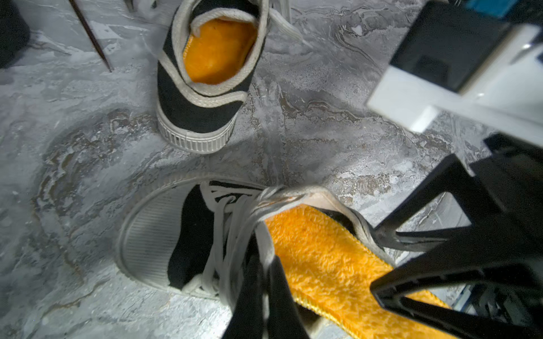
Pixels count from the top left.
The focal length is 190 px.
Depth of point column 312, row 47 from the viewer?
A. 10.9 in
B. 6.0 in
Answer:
A. 10.9 in
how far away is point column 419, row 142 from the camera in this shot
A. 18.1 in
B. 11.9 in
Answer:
B. 11.9 in
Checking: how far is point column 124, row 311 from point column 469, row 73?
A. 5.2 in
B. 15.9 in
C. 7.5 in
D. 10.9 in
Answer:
D. 10.9 in
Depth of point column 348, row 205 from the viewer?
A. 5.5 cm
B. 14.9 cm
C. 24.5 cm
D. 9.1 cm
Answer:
C. 24.5 cm
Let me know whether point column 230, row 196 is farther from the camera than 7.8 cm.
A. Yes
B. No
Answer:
A. Yes
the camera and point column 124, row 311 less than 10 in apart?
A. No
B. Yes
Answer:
B. Yes
